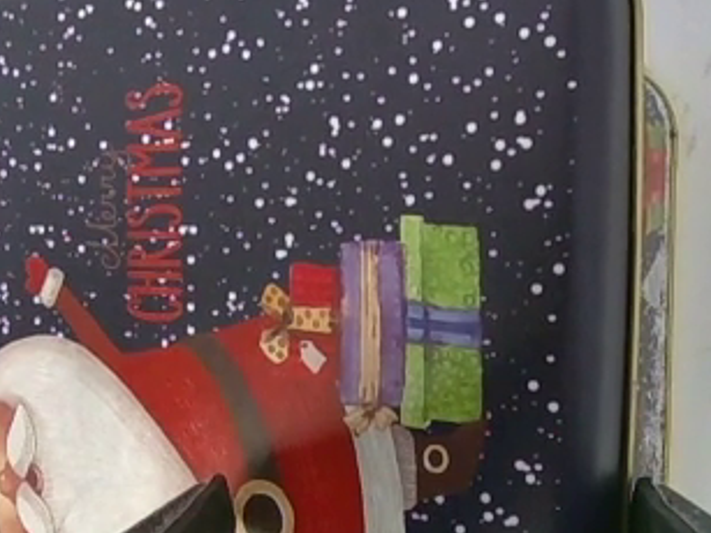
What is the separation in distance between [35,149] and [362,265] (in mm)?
71

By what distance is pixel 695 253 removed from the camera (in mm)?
176

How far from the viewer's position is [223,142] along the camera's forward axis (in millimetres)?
153

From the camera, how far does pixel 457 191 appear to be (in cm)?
13.3

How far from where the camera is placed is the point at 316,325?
0.144 m

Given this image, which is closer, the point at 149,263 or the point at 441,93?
the point at 441,93

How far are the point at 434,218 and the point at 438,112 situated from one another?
0.015m

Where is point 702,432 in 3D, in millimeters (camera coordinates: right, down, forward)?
(71, 34, 177)

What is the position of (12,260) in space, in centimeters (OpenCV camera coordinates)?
(-6.4, -0.1, 17.8)

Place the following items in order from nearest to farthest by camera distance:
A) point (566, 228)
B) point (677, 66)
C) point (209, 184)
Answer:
point (566, 228) → point (209, 184) → point (677, 66)

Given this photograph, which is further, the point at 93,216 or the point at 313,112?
the point at 93,216

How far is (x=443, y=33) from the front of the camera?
13.4 cm

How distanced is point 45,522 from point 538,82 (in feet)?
0.403

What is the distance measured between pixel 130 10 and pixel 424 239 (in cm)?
6.7

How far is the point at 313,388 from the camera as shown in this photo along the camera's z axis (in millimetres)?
144

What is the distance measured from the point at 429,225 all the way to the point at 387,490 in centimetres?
4.1

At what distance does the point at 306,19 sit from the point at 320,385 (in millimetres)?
56

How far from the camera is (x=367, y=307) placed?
5.50 inches

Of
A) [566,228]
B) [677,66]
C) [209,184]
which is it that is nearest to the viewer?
[566,228]

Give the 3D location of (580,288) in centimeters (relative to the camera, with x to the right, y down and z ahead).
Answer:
(3.2, 0.3, 12.6)

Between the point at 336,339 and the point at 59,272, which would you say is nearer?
the point at 336,339

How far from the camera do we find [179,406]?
0.519 feet

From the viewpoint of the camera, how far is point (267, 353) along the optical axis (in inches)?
5.85
